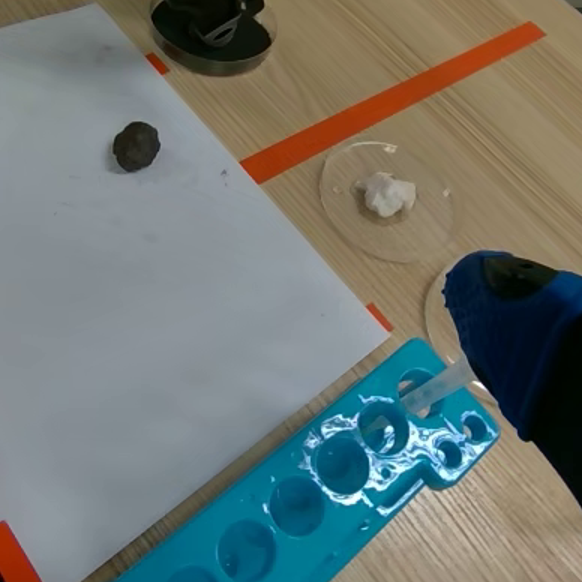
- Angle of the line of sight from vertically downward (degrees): 30
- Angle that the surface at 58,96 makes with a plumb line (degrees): 90
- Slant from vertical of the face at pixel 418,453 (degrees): 86
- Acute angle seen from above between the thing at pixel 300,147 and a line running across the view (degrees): 40
